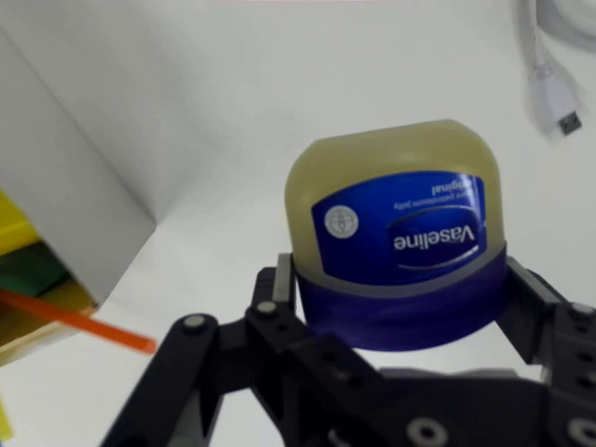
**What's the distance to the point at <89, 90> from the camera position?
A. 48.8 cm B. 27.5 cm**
B

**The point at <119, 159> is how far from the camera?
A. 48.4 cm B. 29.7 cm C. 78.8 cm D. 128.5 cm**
B

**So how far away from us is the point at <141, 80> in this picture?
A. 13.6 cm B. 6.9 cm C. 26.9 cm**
C

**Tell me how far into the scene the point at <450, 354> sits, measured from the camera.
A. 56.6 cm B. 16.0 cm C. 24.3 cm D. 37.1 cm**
D

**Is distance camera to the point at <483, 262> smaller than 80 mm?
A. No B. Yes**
A

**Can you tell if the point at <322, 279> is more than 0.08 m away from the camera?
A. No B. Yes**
B

